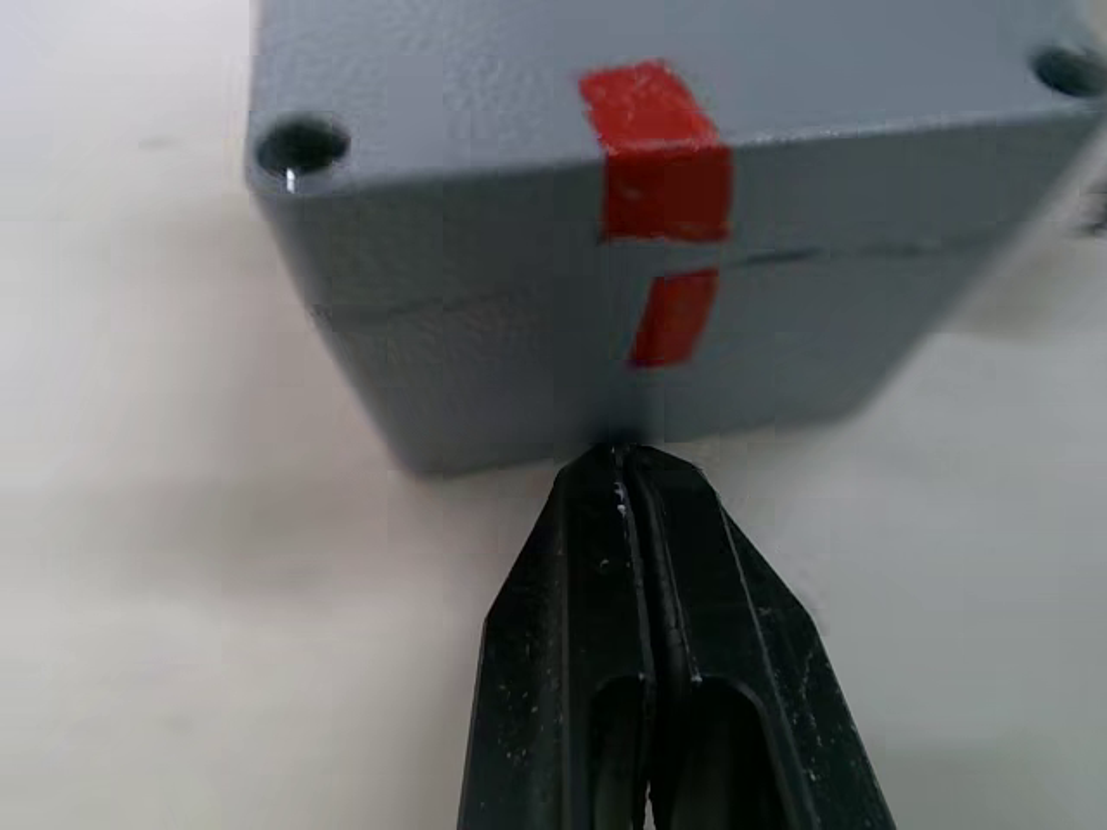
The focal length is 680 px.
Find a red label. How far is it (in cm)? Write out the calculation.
Location: (666, 172)
Edges: (645, 63), (674, 239)
Span in pixels = √((674 − 645)² + (239 − 63)²) = 178 px
Physical span ≈ 1.6 cm
Depth = focal length × physical span ÷ span in pixels = 680 × 1.6 ÷ 178 = 6.1 cm
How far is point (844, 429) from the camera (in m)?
0.100
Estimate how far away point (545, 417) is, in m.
0.085
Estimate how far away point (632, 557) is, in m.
0.069
